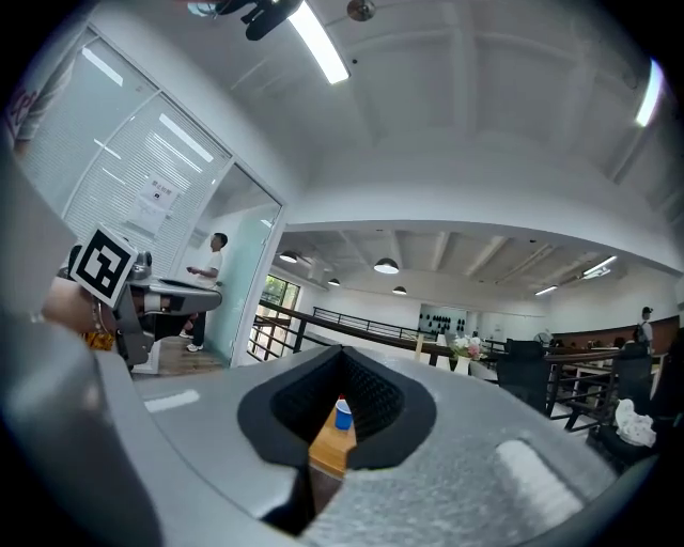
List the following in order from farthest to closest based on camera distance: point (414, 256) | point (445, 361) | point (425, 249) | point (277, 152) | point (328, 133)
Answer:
point (414, 256) → point (425, 249) → point (445, 361) → point (328, 133) → point (277, 152)

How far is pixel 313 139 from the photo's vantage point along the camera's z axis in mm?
2193

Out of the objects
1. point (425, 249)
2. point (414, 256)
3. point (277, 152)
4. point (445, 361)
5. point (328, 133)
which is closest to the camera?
point (277, 152)

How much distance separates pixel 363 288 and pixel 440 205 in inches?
230.80

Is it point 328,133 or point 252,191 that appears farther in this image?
point 328,133

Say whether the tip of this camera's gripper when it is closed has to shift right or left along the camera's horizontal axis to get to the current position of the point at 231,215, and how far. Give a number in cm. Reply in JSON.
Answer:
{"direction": "left", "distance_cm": 134.1}

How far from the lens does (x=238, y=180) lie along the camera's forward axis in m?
1.539

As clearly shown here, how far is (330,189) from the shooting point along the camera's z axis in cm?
216.1

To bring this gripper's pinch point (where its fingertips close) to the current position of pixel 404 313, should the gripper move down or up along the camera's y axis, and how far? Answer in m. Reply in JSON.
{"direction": "down", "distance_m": 1.880}

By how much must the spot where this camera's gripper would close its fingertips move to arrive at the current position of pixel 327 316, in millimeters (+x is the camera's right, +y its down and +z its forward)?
(-772, 2343, 7374)

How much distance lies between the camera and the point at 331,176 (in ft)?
7.385

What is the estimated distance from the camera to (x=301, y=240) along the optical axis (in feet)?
18.706

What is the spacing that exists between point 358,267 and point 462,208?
606.9cm

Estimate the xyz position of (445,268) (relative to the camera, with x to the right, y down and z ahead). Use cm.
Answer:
(405.3, 7.5, 582.3)

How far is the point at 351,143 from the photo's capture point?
7.153 ft

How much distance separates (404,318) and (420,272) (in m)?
2.022

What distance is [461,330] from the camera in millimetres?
5991

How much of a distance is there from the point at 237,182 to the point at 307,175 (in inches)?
46.44

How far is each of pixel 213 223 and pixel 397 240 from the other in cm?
436.5

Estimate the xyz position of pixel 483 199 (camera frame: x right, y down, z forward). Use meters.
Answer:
(1.432, -0.693, 1.269)

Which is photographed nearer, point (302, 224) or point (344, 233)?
point (302, 224)

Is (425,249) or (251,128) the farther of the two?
(425,249)

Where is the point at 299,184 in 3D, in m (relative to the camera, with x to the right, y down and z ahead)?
(-0.679, -1.275, 2.278)

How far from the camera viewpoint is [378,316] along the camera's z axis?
21.582ft

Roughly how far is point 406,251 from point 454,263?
1.953m

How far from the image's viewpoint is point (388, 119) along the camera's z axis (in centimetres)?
178.5

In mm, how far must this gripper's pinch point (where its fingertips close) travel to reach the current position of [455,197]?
1916
